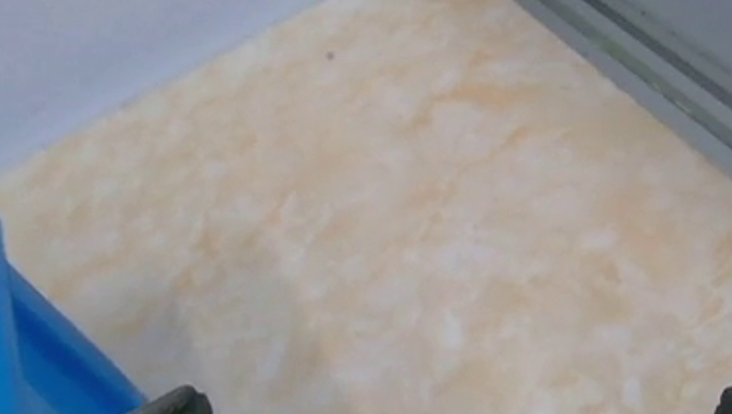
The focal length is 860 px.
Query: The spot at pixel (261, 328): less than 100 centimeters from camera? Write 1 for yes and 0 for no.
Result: 1
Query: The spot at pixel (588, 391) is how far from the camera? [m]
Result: I'd say 0.320 meters.
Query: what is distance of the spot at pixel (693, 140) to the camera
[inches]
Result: 15.4 inches, roughly.
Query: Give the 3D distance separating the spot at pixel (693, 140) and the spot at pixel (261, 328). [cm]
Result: About 22.1 centimeters, straight-line.
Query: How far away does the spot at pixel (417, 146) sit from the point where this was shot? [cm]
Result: 45.2 centimeters, roughly.
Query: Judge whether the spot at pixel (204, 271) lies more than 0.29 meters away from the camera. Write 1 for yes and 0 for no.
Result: 1
